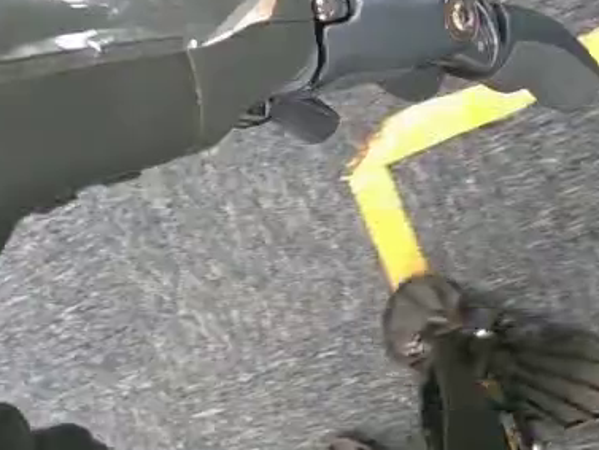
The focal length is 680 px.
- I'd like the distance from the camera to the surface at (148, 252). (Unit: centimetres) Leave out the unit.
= 72.9
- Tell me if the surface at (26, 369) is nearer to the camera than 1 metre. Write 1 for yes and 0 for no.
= 1
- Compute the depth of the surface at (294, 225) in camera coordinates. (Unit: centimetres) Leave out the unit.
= 64.0
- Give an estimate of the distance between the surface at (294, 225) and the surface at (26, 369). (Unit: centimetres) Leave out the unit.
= 40.8
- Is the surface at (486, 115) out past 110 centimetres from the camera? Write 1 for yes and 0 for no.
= 0
